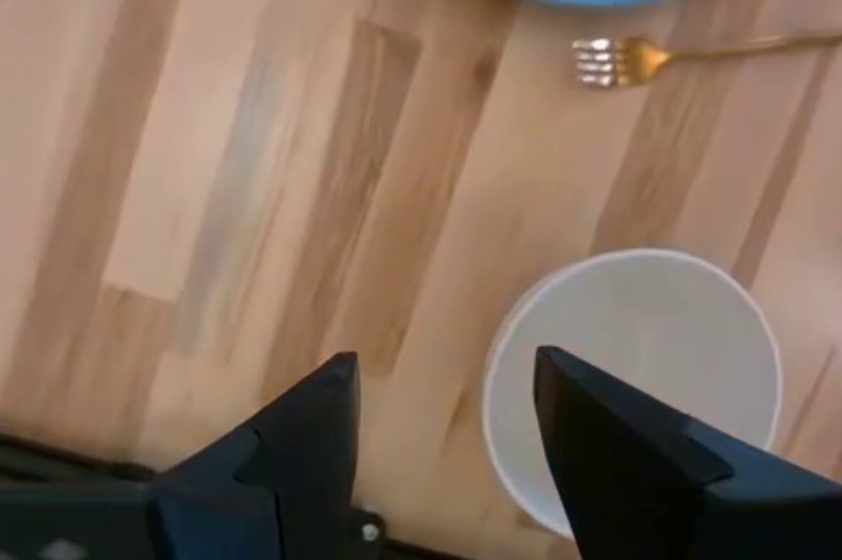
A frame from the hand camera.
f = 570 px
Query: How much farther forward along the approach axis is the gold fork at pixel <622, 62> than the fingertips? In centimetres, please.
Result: 24.8 centimetres
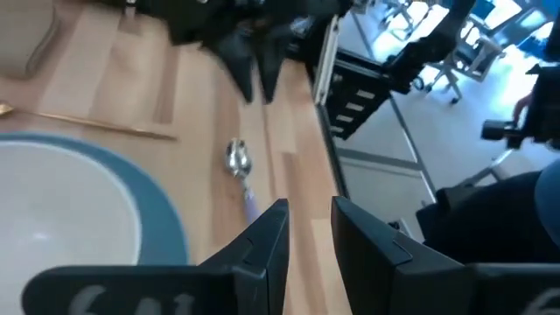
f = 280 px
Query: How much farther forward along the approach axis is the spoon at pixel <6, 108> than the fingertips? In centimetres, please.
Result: 18.3 centimetres
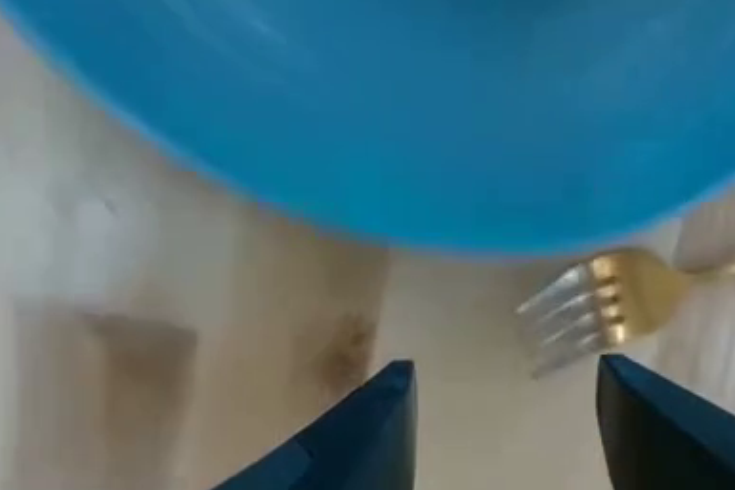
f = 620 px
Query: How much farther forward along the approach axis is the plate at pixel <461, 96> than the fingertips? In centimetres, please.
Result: 7.3 centimetres
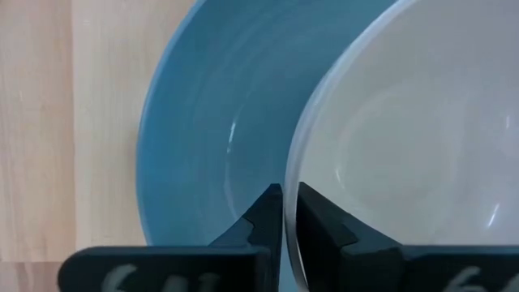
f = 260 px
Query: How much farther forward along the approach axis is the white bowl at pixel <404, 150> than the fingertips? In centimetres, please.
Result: 2.2 centimetres
